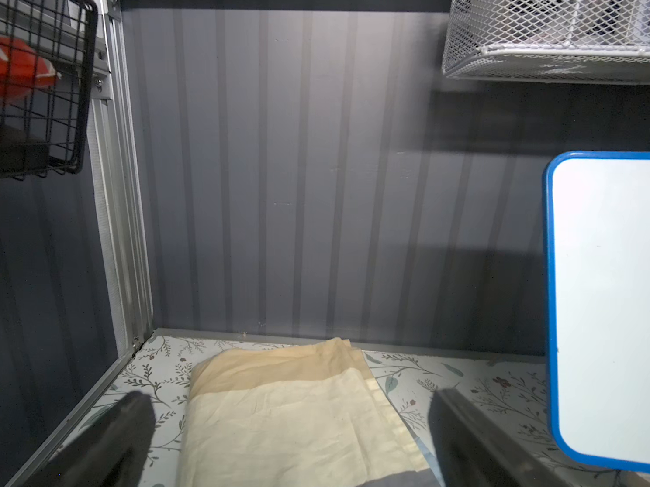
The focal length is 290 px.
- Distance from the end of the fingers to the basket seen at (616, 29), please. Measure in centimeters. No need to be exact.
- Roughly 40 cm.
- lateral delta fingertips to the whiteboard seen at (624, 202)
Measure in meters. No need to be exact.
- Right by 0.26 m.
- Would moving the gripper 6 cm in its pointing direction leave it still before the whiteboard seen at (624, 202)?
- Yes.
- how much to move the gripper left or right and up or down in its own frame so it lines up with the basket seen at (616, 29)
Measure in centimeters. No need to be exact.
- Right by 29 cm / up by 13 cm.
